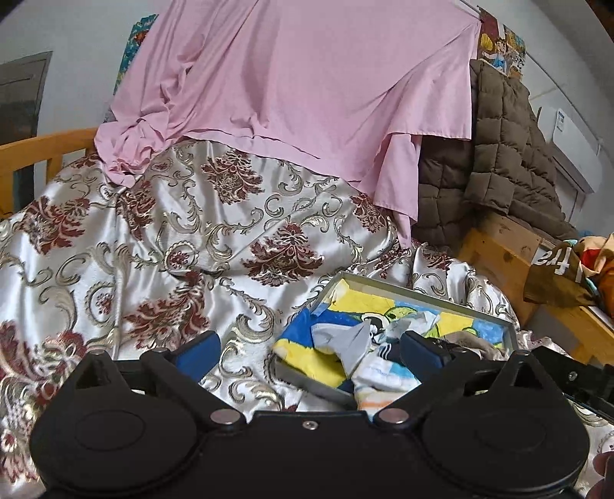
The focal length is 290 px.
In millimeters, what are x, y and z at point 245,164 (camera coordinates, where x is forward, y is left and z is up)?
(674, 164, 251)

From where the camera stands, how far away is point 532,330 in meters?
0.478

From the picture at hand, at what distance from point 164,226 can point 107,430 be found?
49.2 centimetres

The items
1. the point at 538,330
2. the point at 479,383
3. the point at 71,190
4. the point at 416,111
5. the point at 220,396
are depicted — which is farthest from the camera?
the point at 416,111

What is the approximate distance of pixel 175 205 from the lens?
518 mm

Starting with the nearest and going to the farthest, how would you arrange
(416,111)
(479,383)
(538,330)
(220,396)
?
(479,383)
(220,396)
(538,330)
(416,111)

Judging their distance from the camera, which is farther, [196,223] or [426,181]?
[426,181]

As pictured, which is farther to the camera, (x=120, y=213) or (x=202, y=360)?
(x=120, y=213)

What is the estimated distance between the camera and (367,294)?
0.526 metres

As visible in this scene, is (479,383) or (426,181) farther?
(426,181)

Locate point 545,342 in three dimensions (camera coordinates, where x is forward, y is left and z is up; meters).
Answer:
(0.401, -0.450, -0.147)

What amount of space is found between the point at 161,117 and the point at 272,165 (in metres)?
0.453

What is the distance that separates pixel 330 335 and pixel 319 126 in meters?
0.788

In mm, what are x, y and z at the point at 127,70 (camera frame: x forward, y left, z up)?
(716, 679, 726)

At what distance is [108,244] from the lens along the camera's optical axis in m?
0.360

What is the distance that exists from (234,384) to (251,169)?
53.0cm

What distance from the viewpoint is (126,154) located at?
23.74 inches

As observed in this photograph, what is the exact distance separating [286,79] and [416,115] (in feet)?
1.500

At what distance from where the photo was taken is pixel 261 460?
0.046 m

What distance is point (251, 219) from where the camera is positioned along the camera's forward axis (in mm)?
598

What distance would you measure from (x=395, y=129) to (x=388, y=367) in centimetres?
68.5

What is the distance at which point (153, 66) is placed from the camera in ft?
2.432

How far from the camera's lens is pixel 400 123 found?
2.428 ft
